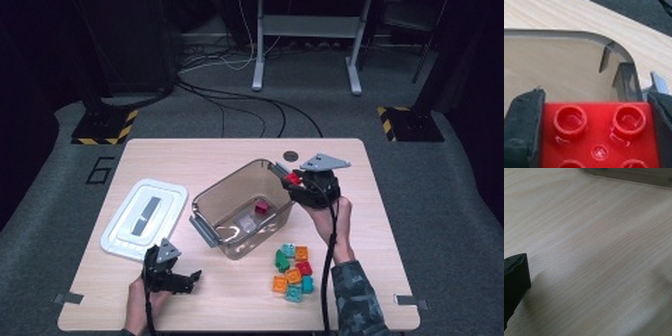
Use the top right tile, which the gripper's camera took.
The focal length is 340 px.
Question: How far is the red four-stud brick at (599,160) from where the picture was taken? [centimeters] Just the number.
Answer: 9.3

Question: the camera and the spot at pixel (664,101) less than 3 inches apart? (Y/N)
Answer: N

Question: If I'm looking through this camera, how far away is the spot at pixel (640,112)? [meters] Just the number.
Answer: 0.099

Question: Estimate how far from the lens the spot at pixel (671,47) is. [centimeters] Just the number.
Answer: 46.0

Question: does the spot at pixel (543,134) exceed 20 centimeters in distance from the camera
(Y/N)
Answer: N

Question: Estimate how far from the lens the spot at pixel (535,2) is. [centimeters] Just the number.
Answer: 50.9

